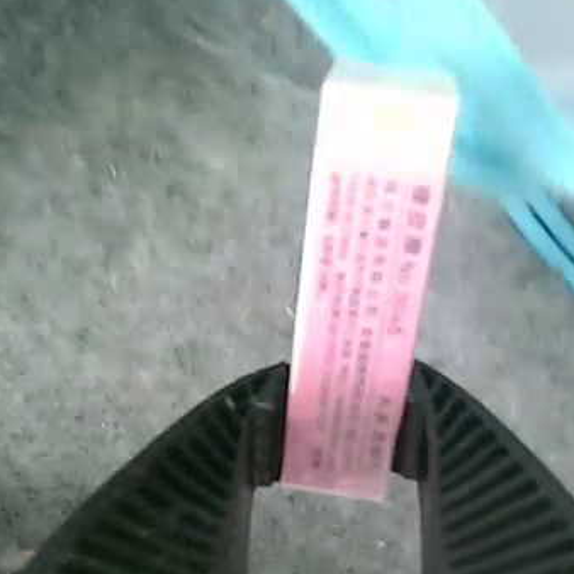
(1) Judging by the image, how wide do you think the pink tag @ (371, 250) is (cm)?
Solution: Approx. 1.9 centimetres.
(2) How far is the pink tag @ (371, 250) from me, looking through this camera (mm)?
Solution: Approx. 113 millimetres.
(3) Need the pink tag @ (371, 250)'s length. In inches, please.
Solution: Approx. 2.7 inches.
